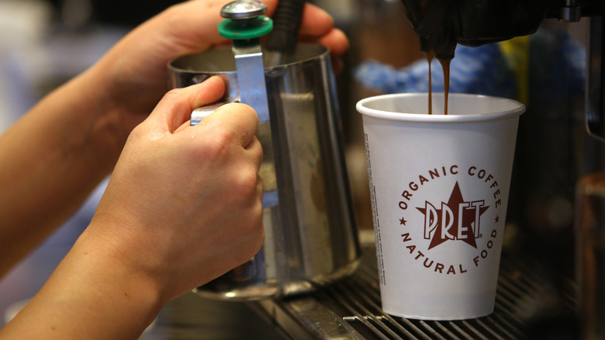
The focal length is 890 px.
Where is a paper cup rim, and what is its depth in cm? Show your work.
Position in the image: (439, 117)
Endpoints: (355, 108), (524, 111)
Size in pixels = √((524 - 355)² + (111 - 108)²) = 169 px
Real size ≈ 8.5 cm
Depth = focal length · real size / size in pixels = 890 · 8.5 / 169 = 44.8 cm
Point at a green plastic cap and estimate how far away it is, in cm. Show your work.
Position in the image: (245, 28)
Endpoints: (219, 30), (272, 25)
Size in pixels = √((272 - 219)² + (30 - 25)²) = 53 px
Real size ≈ 2.9 cm
Depth = focal length · real size / size in pixels = 890 · 2.9 / 53 = 48.7 cm
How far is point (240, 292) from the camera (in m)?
0.50
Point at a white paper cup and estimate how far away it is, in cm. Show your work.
Position in the image: (436, 199)
Endpoints: (437, 319), (440, 95)
Size in pixels = √((440 - 437)² + (319 - 95)²) = 224 px
Real size ≈ 11.6 cm
Depth = focal length · real size / size in pixels = 890 · 11.6 / 224 = 46.1 cm
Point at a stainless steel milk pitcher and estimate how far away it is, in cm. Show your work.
Position in the image: (290, 176)
Endpoints: (267, 55), (304, 290)
Size in pixels = √((304 - 267)² + (290 - 55)²) = 238 px
Real size ≈ 13.5 cm
Depth = focal length · real size / size in pixels = 890 · 13.5 / 238 = 50.5 cm
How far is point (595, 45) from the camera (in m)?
0.49
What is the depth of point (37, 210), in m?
0.64
